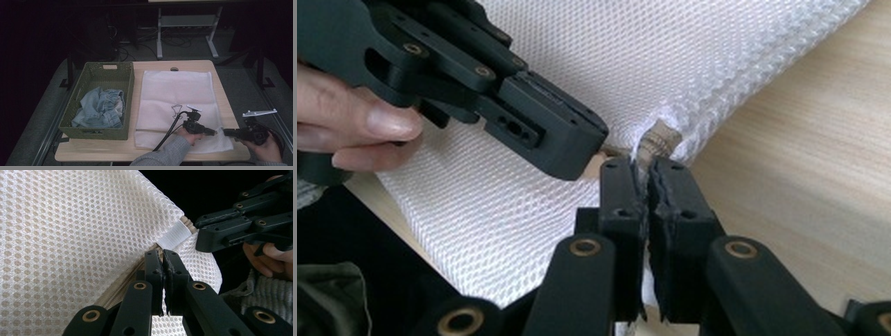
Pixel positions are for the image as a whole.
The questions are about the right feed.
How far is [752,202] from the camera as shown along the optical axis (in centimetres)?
16.1

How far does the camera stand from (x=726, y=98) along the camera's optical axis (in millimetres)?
125

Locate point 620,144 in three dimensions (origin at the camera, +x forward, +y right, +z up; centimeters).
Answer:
(17.1, 1.2, 1.1)

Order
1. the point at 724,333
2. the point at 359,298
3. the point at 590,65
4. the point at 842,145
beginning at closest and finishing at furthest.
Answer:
the point at 724,333, the point at 842,145, the point at 590,65, the point at 359,298

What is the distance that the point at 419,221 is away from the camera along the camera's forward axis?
20.2 cm

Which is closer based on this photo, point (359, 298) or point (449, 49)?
point (449, 49)

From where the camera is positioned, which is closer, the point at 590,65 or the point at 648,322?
the point at 648,322

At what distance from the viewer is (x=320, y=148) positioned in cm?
18.5

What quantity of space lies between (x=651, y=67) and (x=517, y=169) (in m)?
0.081

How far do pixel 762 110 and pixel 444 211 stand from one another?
16.2 centimetres

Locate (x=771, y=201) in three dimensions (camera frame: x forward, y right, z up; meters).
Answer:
(0.158, 0.075, -0.014)

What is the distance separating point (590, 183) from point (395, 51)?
0.291 feet

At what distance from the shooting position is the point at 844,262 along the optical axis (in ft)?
0.466

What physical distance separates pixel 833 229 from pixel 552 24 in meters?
0.164

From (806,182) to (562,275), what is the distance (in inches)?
5.16

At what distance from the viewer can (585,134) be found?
0.470ft

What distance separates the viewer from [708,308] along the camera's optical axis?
7.3 cm

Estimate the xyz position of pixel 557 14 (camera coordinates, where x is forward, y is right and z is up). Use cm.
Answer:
(20.3, -2.0, 8.3)

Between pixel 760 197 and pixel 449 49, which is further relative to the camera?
pixel 760 197

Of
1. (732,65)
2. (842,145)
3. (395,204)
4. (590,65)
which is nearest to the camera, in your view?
(732,65)

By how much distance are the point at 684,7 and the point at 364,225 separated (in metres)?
0.390

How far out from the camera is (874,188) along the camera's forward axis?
5.67 inches

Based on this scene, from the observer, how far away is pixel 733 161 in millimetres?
169
